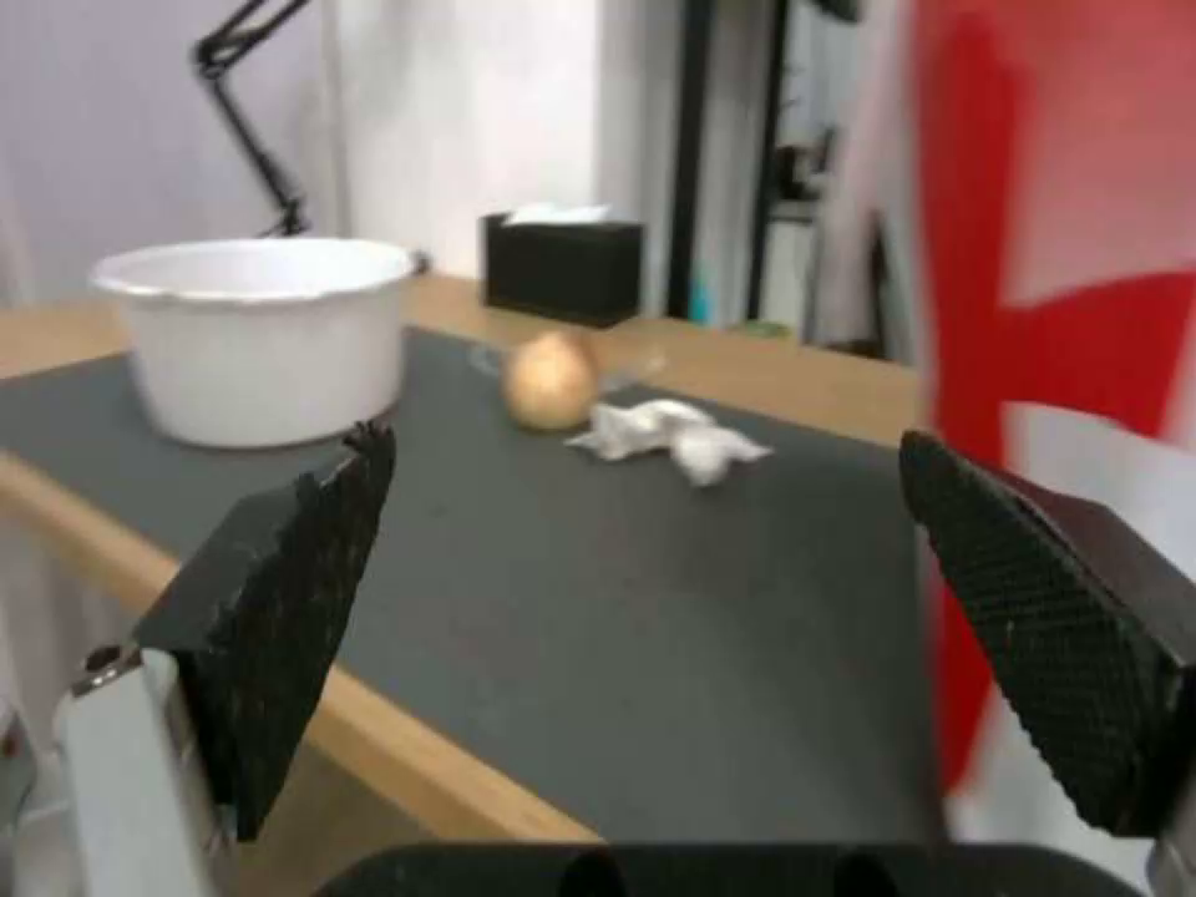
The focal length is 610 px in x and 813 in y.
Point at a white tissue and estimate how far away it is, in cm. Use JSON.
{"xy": [704, 446], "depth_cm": 45.0}
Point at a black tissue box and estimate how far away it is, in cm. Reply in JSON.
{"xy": [567, 272], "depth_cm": 82.1}
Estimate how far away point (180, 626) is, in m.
0.073
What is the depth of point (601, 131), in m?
0.951
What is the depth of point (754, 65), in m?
1.297
